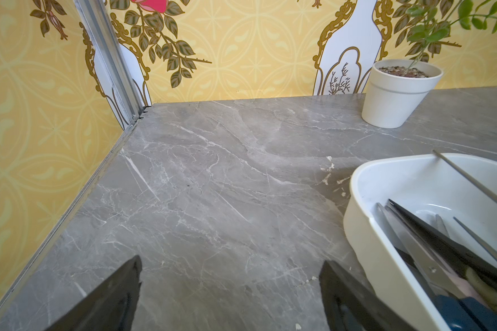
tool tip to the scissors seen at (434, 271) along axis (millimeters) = 37
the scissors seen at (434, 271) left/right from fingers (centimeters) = right 16.8
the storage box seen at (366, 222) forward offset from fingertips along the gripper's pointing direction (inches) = 2.1
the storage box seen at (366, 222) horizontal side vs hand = right
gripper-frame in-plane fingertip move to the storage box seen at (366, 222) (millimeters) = right 112; down 21
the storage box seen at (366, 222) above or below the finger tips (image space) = above
